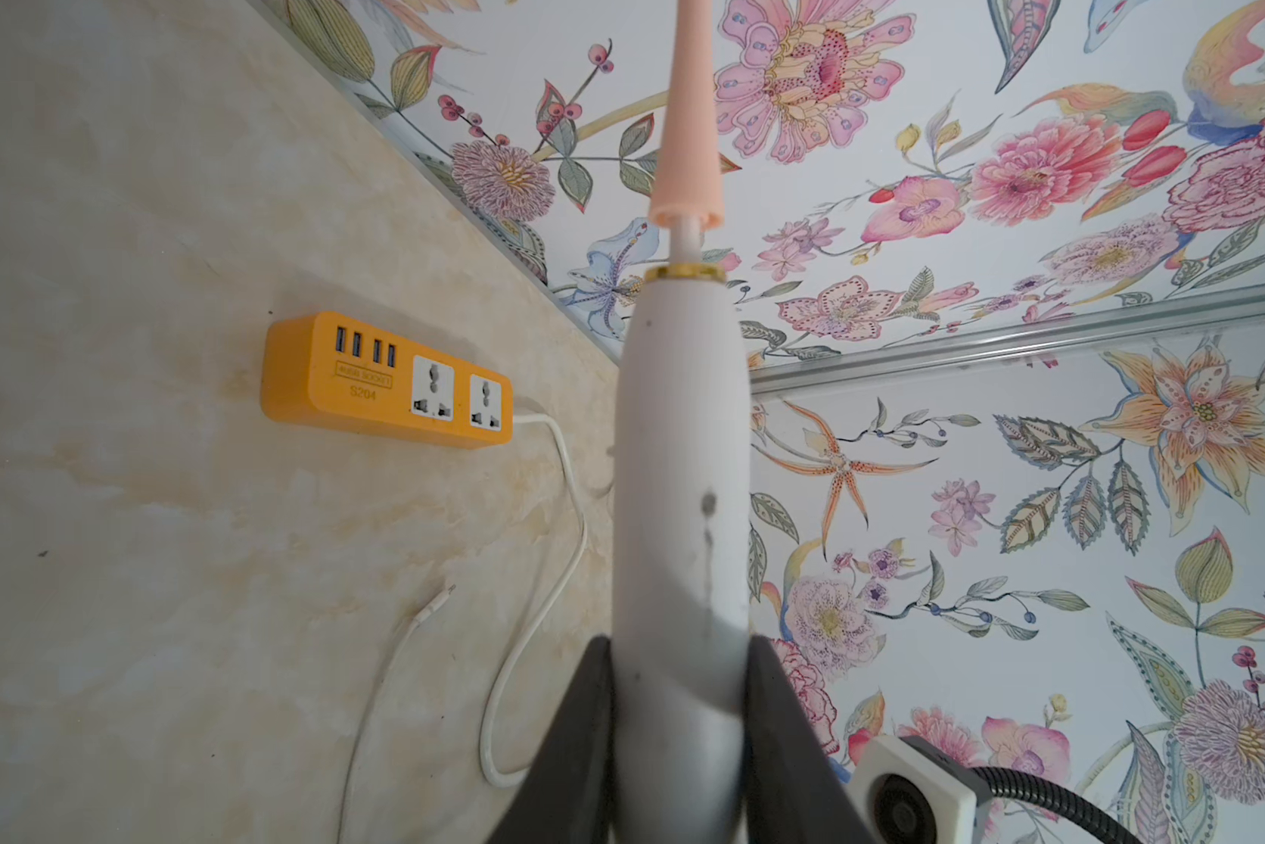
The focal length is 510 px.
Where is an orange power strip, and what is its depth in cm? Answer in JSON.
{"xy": [348, 375], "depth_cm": 26.0}
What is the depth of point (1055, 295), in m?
0.65
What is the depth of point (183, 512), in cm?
21.1
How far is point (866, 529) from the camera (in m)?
0.71
